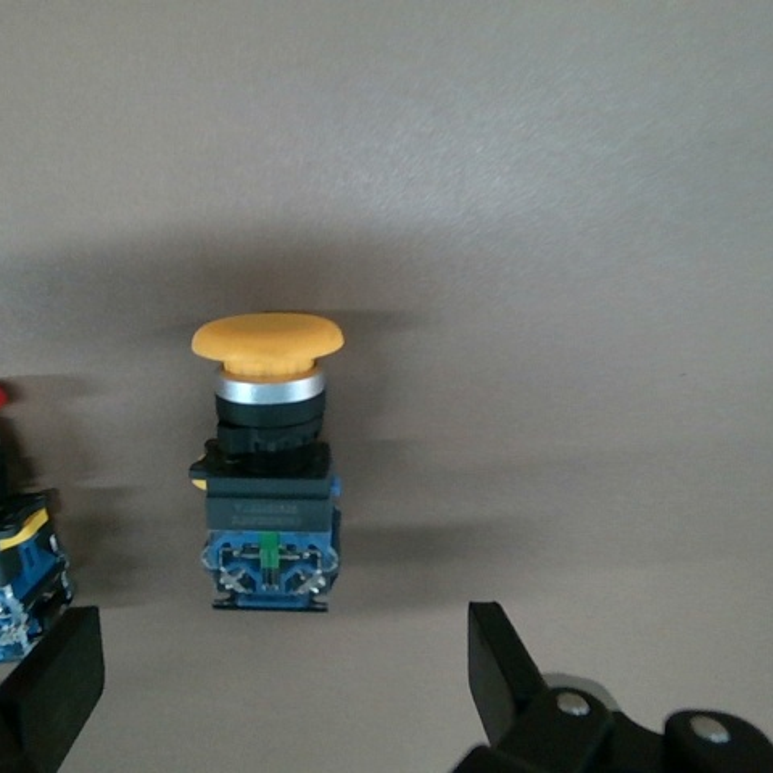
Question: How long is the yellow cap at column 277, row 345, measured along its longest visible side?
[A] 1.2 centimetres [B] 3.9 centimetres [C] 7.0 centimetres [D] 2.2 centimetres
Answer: B

